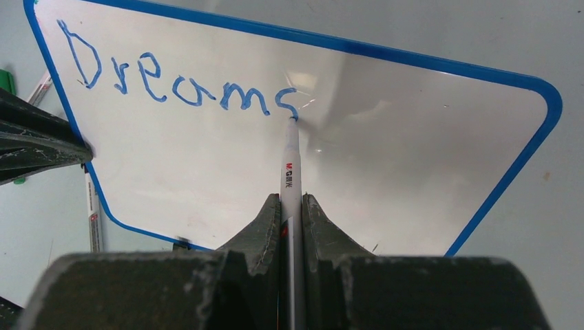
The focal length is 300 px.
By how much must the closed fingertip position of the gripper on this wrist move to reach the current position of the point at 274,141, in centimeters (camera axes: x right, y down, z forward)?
(-1.3, -3.3, 4.3)

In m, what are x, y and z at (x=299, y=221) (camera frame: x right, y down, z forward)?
(0.002, 0.022, 0.120)

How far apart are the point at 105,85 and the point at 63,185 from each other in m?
0.20

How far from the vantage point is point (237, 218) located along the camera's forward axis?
0.25 metres

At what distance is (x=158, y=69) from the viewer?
0.18m

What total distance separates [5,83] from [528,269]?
0.61 m

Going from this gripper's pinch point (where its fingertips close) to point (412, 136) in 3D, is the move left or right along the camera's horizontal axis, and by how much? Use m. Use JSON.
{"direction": "right", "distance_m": 0.067}

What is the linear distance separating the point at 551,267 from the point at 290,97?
0.30m

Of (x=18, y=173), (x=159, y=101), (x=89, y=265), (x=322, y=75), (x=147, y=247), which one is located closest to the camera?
(x=89, y=265)

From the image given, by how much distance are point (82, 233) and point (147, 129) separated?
7.51 inches

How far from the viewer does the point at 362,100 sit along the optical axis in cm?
16.2

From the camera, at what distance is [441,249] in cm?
21.5

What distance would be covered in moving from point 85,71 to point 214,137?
0.312 feet

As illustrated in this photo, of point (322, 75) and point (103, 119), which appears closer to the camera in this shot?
point (322, 75)

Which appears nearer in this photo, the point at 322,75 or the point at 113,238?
the point at 322,75

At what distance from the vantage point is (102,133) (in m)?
0.23

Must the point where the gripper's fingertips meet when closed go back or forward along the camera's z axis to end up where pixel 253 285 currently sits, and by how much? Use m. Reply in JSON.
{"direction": "back", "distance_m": 0.099}

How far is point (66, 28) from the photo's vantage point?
179 millimetres

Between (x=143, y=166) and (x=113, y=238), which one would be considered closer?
(x=143, y=166)

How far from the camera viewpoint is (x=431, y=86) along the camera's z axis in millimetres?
150

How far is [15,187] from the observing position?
0.33 m

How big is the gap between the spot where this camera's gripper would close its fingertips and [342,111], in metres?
0.06

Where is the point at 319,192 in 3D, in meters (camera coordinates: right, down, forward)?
(0.018, 0.019, 0.210)

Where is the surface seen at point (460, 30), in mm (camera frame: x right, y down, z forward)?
(186, -153, 329)

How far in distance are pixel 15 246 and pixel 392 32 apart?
0.48 meters

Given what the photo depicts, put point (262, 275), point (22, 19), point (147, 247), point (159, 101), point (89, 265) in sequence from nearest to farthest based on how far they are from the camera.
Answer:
point (89, 265), point (262, 275), point (159, 101), point (147, 247), point (22, 19)

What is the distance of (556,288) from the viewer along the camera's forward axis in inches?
10.85
